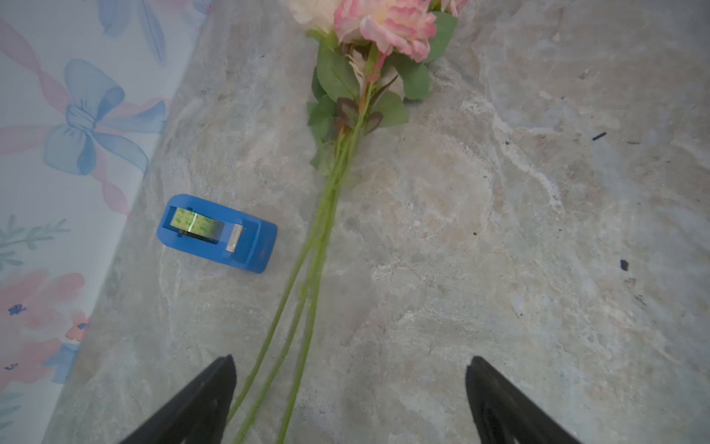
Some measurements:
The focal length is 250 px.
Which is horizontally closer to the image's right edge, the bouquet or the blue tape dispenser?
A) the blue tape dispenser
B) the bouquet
B
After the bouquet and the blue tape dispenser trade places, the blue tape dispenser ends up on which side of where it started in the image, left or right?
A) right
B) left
A
